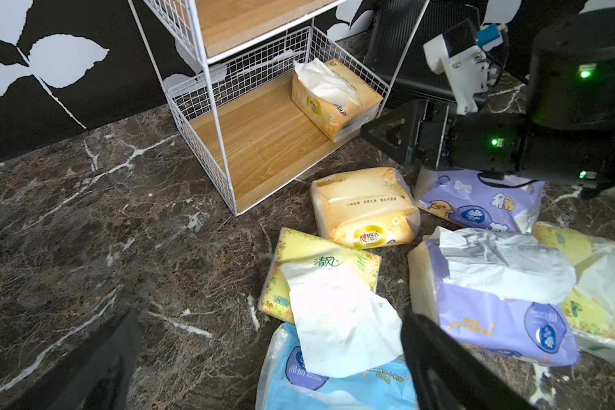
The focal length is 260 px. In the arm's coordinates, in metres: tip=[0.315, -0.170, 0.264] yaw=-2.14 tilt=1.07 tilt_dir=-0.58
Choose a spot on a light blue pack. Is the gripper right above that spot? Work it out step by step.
Light blue pack: at (295, 393)
Spot straight below the gripper: (270, 354)
Gap right in the image ~ 0.022 m
Gap up in the image ~ -0.030 m
Image right, in the arm's axes = (cos(yaw), sin(yaw)) = (cos(-2.14), sin(-2.14)) = (-0.539, -0.842)
Image up, in the arm's axes = (-sin(yaw), cos(yaw)) = (0.842, -0.539)
Move = gap right * image right + gap up * image up = 0.022 * (-0.539, -0.842) + (-0.030) * (0.842, -0.539) = (-0.037, -0.002) m
Target = tip + move = (0.315, -0.170) + (-0.037, -0.002) = (0.278, -0.172) m
Length of the move = sqrt((-0.037)**2 + (-0.002)**2) = 0.037 m
Lined up (within 0.02 m)? 0.037 >= 0.02, so no
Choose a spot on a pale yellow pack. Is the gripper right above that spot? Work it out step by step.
Pale yellow pack: at (339, 120)
Spot straight below the gripper: (270, 354)
Gap right in the image ~ 0.104 m
Gap up in the image ~ 0.285 m
Image right, in the arm's axes = (cos(yaw), sin(yaw)) = (cos(-2.14), sin(-2.14)) = (-0.539, -0.842)
Image up, in the arm's axes = (-sin(yaw), cos(yaw)) = (0.842, -0.539)
Move = gap right * image right + gap up * image up = 0.104 * (-0.539, -0.842) + 0.285 * (0.842, -0.539) = (0.184, -0.241) m
Target = tip + move = (0.315, -0.170) + (0.184, -0.241) = (0.499, -0.411) m
Length of the move = sqrt(0.184**2 + (-0.241)**2) = 0.303 m
Lined up (within 0.02 m)? 0.303 >= 0.02, so no
